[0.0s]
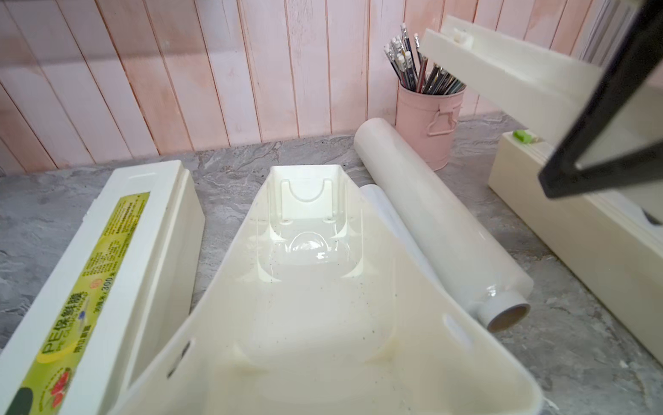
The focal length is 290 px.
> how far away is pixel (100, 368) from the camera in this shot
The camera sees pixel (100, 368) at a depth of 6.6 inches.
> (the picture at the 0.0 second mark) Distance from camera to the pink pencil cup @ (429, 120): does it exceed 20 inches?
no
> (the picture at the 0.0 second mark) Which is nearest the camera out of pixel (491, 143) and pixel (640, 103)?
Of pixel (491, 143) and pixel (640, 103), the lower depth value goes to pixel (640, 103).
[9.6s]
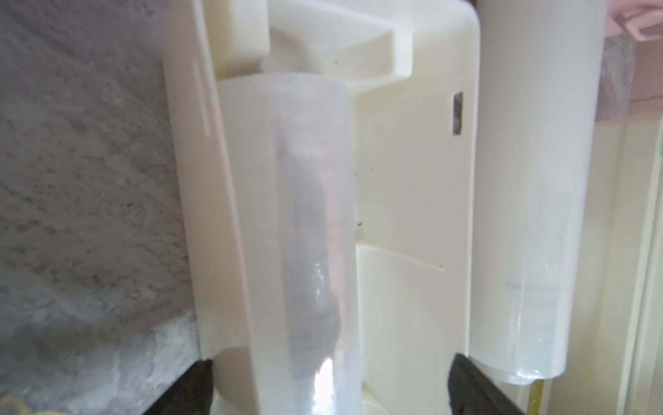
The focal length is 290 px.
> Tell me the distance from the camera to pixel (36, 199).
Pixel (36, 199) appears at a camera distance of 3.4 inches.
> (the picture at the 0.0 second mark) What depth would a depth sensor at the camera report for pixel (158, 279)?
The image puts pixel (158, 279) at a depth of 8.8 inches.
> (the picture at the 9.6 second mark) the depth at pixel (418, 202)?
Pixel (418, 202) appears at a camera distance of 4.8 inches.
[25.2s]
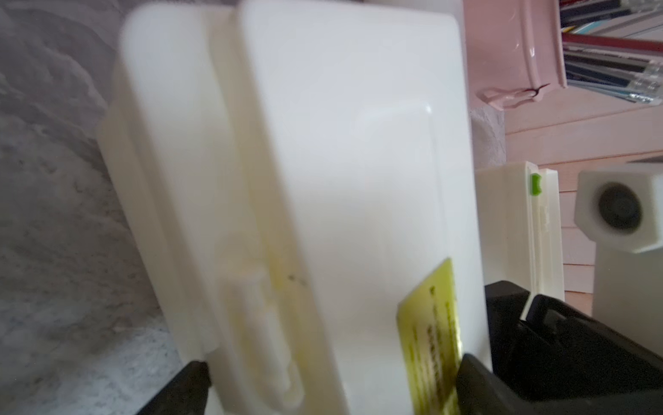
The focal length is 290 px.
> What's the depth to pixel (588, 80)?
The camera sees pixel (588, 80) at a depth of 7.9 inches.
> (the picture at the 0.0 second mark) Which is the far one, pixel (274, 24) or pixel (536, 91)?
From the camera's viewpoint, the farther of pixel (274, 24) and pixel (536, 91) is pixel (274, 24).
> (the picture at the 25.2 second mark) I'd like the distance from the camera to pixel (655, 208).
From where the picture was taken, pixel (655, 208) is about 3.9 inches away.
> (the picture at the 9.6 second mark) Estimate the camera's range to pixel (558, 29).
The image puts pixel (558, 29) at a depth of 5.9 inches.
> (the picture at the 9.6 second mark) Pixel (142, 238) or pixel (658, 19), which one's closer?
Between pixel (142, 238) and pixel (658, 19), the nearer to the camera turns out to be pixel (142, 238).
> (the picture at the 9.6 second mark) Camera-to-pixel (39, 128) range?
The camera sees pixel (39, 128) at a depth of 3.3 inches.
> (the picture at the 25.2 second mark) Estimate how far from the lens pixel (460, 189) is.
The estimated depth of pixel (460, 189) from the camera is 3.5 inches.
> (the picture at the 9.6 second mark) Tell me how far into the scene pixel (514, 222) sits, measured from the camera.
Pixel (514, 222) lies at roughly 6.4 inches from the camera.
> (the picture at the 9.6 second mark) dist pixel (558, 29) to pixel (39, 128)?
Going straight from pixel (558, 29) to pixel (39, 128) covers 8.8 inches.
